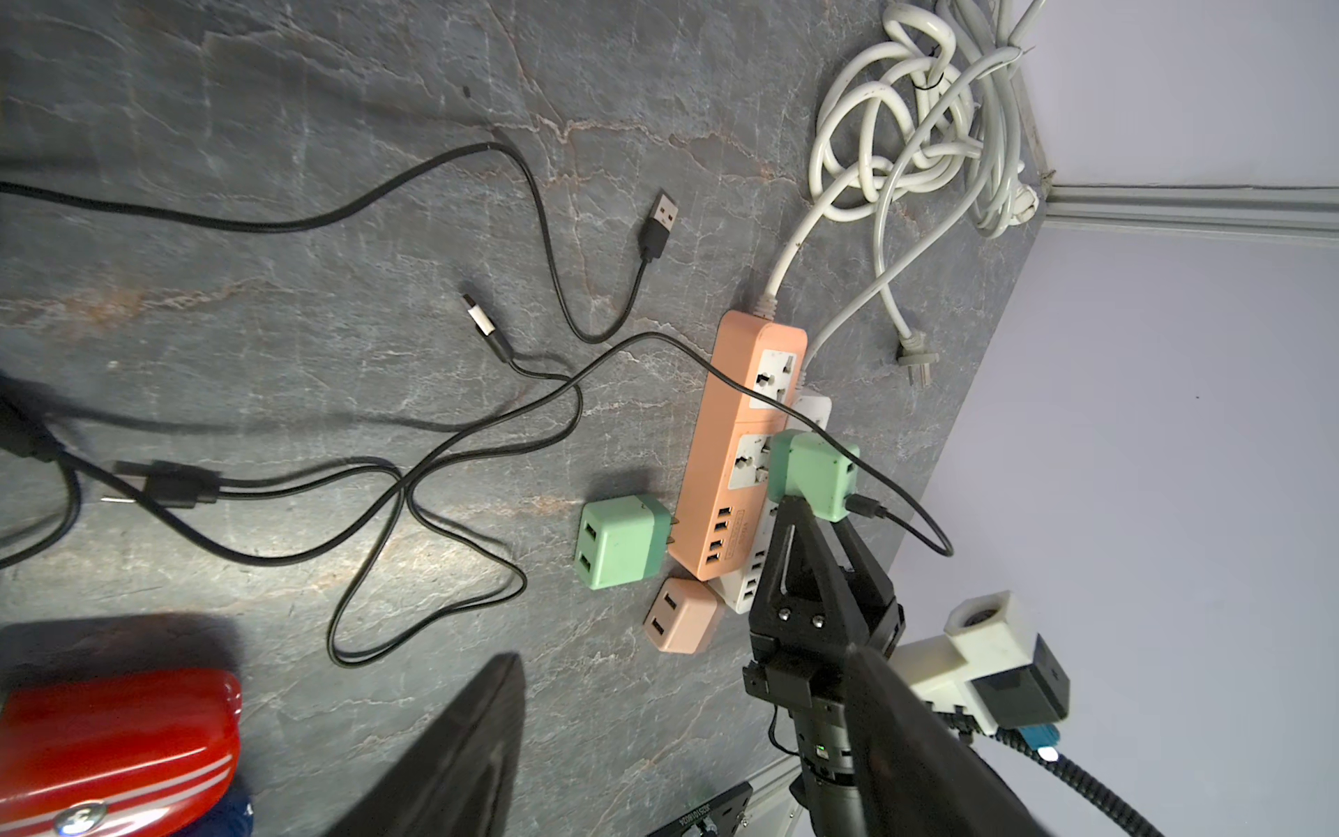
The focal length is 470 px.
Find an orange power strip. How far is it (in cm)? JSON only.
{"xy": [760, 347], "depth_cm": 26.5}
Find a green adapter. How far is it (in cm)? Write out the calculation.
Location: (625, 524)
Opposite edges: (575, 548), (669, 532)
Size in pixels = sqrt((669 - 575)**2 + (548 - 532)**2) = 95 px
Actual size ~ 5.3 cm
Distance = focal length * actual size / size in pixels = 470 * 5.3 / 95 = 26.2 cm
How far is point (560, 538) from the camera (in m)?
0.259
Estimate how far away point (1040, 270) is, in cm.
59.6
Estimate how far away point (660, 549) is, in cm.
27.2
